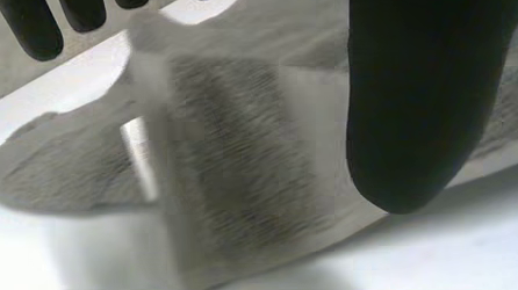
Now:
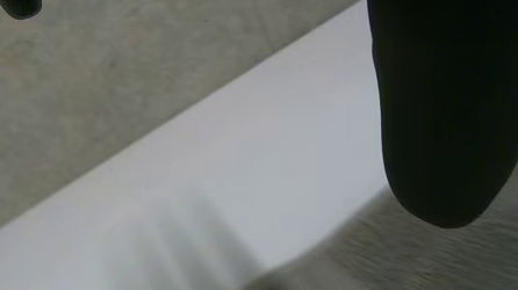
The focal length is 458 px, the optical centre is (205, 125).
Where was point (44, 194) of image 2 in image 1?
out of view
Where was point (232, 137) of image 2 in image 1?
[77, 86]
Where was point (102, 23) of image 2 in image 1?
out of view
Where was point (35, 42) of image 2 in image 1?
out of view
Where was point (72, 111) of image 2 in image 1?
out of view
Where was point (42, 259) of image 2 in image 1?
out of view
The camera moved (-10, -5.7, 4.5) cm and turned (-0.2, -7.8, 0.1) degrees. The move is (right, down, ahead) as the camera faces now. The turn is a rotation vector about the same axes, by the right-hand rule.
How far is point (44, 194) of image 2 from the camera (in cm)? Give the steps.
Same point in image 1: out of view, so can't triangulate
Estimated depth ≈ 56.8 cm
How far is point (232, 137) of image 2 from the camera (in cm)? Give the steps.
Same point in image 1: (77, 86)
Lens distortion: small
Corrected for the turn = (77, 86) rotated by (0.2, 7.8, -0.1) degrees = (142, 86)
Shift in x = 142 - 232 = -90 px
Pixels from centre = 142 - 205 = -63 px
Depth = (focal length × move right - pixels from centre × move ahead) / shift = (458 × (-10) - (-63) × 4.5) / (-90) = (-4580 - (-283.5)) / (-90) = -4296.5 / (-90) = 47.7 cm
